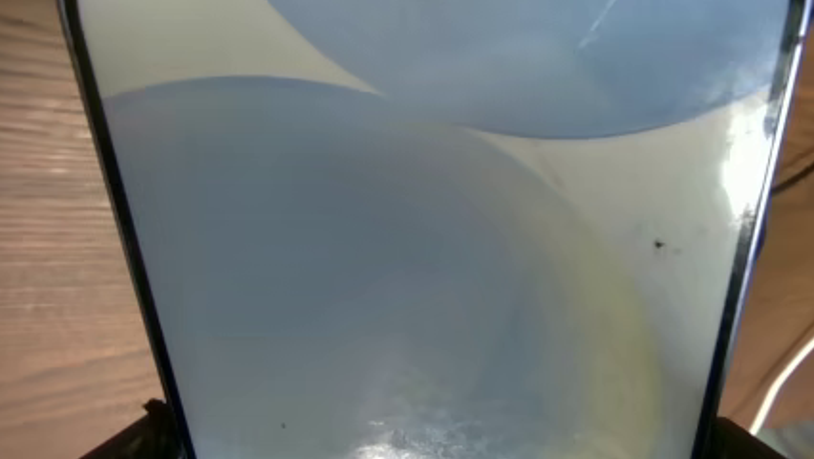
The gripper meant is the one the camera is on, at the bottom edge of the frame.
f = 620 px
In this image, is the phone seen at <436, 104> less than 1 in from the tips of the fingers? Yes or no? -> No
